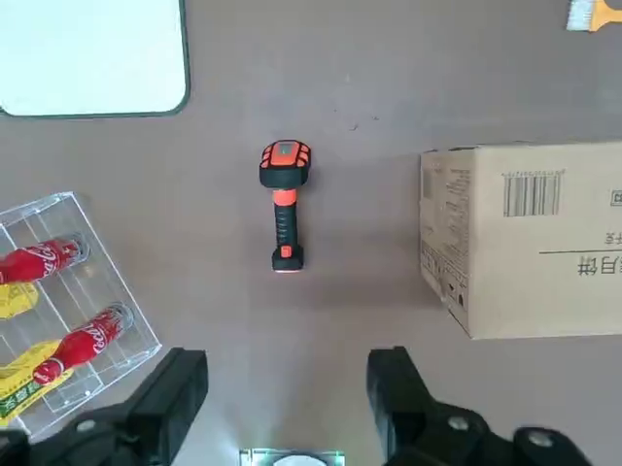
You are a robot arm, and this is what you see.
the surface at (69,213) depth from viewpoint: 24.9 inches
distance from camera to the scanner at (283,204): 21.8 inches
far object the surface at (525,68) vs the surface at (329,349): the surface at (329,349)
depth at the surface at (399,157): 23.2 inches
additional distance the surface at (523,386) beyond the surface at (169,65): 3.6 inches
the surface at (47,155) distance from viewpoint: 24.3 inches
